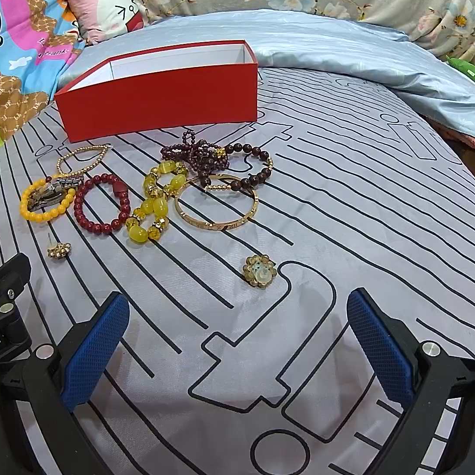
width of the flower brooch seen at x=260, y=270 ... 0.018 metres
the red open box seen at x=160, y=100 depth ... 0.248 metres
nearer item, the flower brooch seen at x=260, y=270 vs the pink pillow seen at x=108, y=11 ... the flower brooch
